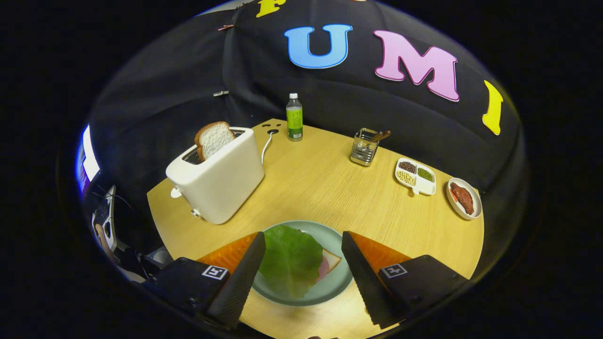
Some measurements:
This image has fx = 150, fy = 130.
Prompt: What's the distance from my viewpoint to the point at (429,116)? No need to be exact.
Response: 404 mm.

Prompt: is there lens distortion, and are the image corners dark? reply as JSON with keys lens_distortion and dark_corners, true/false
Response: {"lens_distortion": true, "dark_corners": true}

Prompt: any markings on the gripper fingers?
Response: Yes, each one has a small black-and-white square marker on it.

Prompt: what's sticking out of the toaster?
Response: a slice of bread

Prompt: Report the depth value at the metal utensil holder at (364,147). No need to be exact.
Response: 443 mm.

Prompt: In terms of distance to the camera, which is greater: the white toaster at (219,181) or the grey-green plate at (330,287)?
Response: The white toaster.

Prompt: From the camera, how far is the green-labelled bottle at (295,117)? No need to be exact.
Response: 534 mm.

